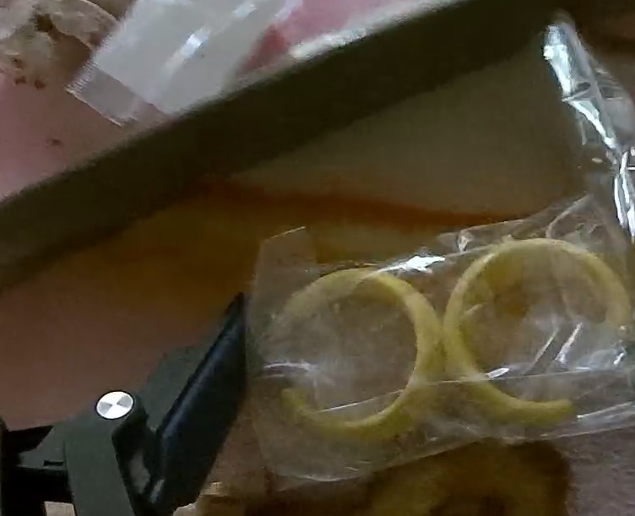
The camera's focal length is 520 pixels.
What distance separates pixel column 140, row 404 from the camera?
about 84mm
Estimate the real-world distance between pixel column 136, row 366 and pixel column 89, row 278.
about 32mm
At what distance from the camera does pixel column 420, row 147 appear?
about 143mm
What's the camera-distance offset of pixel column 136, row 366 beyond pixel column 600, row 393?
about 51mm
